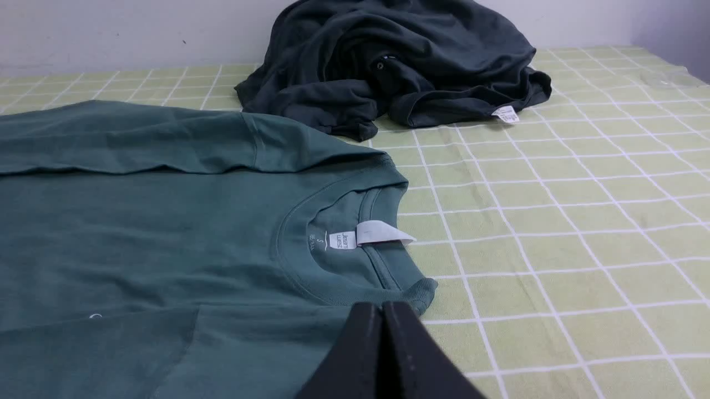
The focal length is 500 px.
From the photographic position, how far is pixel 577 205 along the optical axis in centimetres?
39.7

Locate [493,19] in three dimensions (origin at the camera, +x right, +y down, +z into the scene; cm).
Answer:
(15.8, -23.4, 62.2)

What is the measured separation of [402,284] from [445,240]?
66mm

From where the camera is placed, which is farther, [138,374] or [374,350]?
[138,374]

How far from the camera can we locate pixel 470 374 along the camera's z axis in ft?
0.885

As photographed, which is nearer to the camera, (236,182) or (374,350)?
(374,350)

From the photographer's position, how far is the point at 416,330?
99 millimetres

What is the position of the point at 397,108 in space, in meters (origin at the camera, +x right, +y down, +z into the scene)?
(0.033, -0.104, 0.522)

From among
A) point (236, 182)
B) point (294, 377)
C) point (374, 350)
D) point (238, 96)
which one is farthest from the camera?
point (238, 96)

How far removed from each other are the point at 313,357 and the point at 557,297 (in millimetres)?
156

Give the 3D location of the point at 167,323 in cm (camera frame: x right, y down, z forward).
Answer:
(-11.1, 6.5, 28.4)

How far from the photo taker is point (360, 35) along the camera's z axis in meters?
0.526

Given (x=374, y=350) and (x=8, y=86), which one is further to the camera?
(x=8, y=86)

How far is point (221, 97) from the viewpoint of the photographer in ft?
2.038

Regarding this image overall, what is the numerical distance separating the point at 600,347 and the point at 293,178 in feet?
0.839

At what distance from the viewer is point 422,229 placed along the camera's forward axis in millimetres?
380

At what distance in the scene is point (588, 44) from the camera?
0.751m

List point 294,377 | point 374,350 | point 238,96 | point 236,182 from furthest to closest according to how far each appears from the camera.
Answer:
point 238,96 → point 236,182 → point 294,377 → point 374,350

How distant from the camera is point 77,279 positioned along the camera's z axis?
319 mm

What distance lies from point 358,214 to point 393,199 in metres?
0.040

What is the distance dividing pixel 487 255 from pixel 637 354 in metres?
0.109

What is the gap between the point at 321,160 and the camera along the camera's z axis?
1.389 feet

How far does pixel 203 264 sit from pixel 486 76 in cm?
37.5
